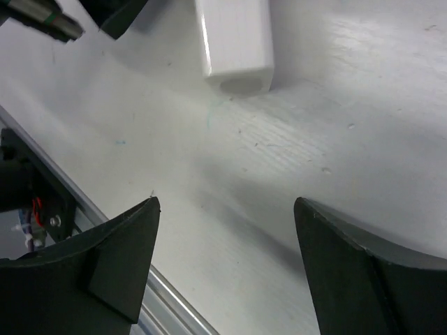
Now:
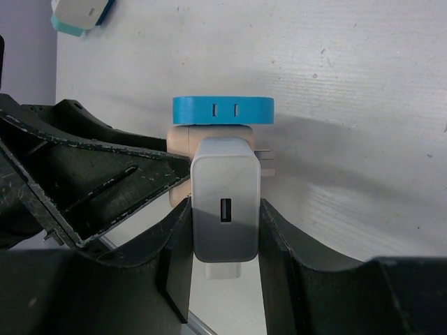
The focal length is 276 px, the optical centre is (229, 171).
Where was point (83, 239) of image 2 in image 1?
moved
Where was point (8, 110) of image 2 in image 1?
out of view
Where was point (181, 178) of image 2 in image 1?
moved
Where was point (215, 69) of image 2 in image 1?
out of view
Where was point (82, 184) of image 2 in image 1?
out of view
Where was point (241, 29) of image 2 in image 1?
out of view
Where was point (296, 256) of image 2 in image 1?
on the gripper
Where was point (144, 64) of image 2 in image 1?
out of view
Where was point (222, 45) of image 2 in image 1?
out of view
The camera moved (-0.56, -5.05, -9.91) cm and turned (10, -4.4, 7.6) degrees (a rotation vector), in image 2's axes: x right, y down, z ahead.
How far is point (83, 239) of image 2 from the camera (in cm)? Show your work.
In image 1: it moved, so can't triangulate
Estimated depth ≈ 16.0 cm
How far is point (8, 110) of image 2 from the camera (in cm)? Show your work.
In image 1: out of view, so can't triangulate
Estimated depth ≈ 14.8 cm
